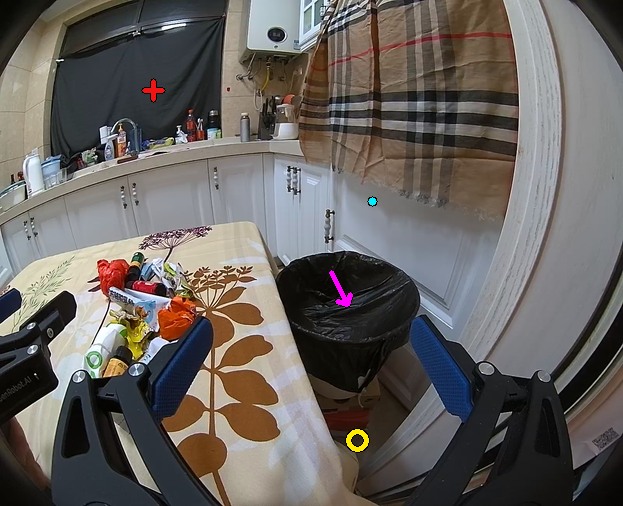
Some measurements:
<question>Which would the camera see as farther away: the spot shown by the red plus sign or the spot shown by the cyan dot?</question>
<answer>spot shown by the red plus sign</answer>
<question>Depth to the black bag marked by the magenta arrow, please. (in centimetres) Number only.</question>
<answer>51.0</answer>
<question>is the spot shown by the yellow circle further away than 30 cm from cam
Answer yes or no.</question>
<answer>yes</answer>
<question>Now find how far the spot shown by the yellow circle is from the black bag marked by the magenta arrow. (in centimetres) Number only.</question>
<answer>45.6</answer>
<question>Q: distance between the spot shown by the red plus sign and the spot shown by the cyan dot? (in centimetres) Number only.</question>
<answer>173.9</answer>
